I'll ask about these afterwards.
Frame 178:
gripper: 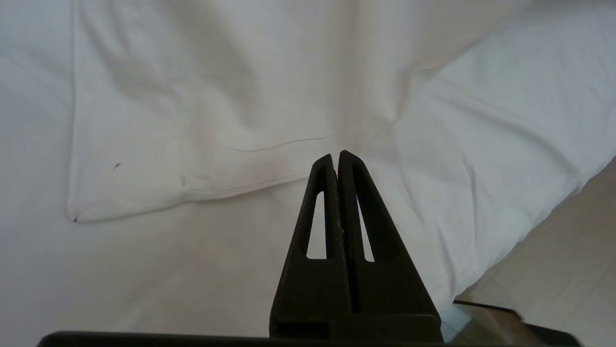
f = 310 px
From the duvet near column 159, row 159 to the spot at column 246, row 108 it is 4.7 cm.
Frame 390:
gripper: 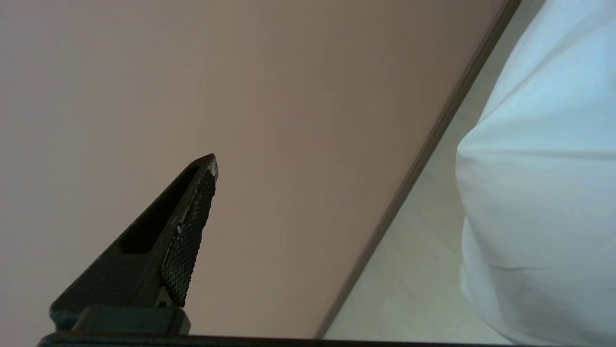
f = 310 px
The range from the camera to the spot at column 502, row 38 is 75.9 cm.
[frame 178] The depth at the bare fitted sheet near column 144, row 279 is 13.2 cm.
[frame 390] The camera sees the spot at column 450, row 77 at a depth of 80.7 cm.
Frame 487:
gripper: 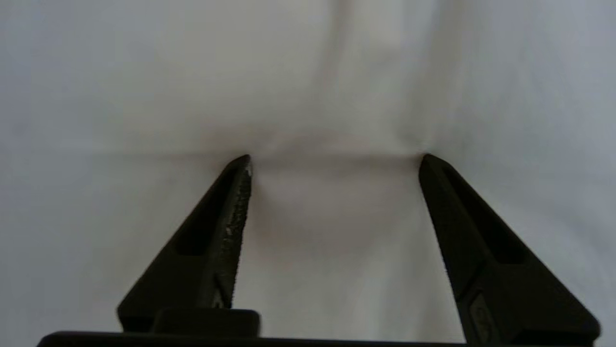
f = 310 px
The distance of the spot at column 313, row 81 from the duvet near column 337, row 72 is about 1.2 cm.
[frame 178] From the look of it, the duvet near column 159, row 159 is 14.4 cm from the camera.
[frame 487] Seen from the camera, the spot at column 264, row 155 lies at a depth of 14.3 cm.
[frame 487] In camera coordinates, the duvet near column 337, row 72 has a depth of 14.4 cm.
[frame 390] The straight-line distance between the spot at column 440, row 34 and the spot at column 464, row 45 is 7.7 cm.
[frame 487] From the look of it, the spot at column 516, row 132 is 15.8 cm from the camera.
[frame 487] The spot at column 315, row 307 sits 15.9 cm from the camera.
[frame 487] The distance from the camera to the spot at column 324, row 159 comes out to 14.5 cm.
